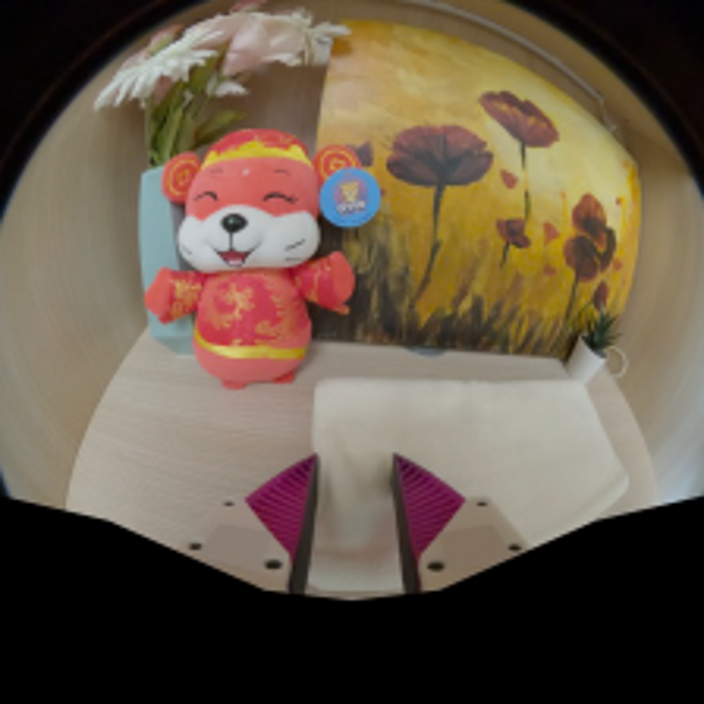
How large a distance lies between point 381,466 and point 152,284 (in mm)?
231

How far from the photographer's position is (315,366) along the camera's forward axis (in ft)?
0.891

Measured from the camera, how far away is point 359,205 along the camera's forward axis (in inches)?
7.76

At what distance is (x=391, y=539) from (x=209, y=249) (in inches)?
8.70

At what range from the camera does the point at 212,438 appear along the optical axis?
0.199m

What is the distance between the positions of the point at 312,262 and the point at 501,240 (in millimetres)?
188

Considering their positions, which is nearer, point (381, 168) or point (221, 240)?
point (221, 240)

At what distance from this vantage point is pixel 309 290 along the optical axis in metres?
0.210

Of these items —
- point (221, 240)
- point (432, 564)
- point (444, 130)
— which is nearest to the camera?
point (432, 564)

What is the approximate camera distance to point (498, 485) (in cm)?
17.7

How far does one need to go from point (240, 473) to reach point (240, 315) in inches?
4.65

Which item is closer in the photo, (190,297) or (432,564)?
(432,564)

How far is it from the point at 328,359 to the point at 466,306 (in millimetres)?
156

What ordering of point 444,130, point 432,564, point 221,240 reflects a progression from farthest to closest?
point 444,130
point 221,240
point 432,564

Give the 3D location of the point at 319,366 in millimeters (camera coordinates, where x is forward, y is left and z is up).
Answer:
(272, 33, -15)

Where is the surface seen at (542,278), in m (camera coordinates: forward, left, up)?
(0.252, -0.217, 0.084)

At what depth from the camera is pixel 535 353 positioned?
1.006 ft

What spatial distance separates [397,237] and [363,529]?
0.776ft

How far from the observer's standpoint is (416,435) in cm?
20.6

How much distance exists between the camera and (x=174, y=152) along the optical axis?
0.456 feet

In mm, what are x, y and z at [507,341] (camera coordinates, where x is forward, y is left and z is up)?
(295, -187, 12)

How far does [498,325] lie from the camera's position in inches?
11.15

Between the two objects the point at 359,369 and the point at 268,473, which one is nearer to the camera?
the point at 268,473
